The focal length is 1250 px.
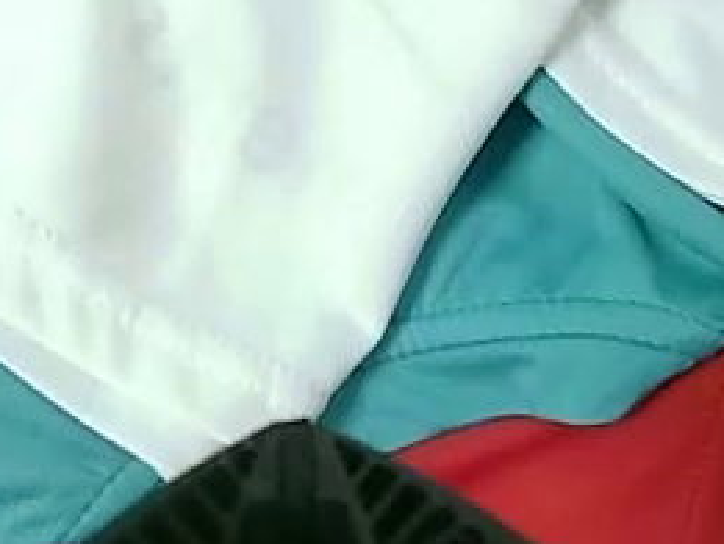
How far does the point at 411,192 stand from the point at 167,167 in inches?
1.94

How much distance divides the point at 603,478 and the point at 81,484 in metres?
0.105

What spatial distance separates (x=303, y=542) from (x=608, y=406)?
144 mm

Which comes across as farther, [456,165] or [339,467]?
[456,165]

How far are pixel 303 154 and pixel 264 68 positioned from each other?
1.9 centimetres

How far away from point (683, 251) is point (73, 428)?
12.5cm

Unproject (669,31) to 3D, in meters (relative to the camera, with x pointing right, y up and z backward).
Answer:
(0.062, 0.048, -0.248)

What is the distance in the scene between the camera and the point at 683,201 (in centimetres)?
24.4

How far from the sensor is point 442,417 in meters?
0.262

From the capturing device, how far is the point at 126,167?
0.249 m

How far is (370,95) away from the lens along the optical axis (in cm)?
25.1

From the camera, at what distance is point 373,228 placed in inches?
9.92

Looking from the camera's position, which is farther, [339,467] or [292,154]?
[292,154]

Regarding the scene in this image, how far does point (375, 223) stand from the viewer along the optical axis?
252 millimetres

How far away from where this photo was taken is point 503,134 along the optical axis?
0.265m

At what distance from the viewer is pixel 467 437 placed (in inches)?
10.35

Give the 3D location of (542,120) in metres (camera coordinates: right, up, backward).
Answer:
(0.036, 0.030, -0.250)

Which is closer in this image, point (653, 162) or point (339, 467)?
point (339, 467)

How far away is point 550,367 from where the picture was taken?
0.254 metres

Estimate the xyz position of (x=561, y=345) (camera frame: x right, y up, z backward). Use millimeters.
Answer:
(41, -15, -254)

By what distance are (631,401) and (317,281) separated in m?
0.068
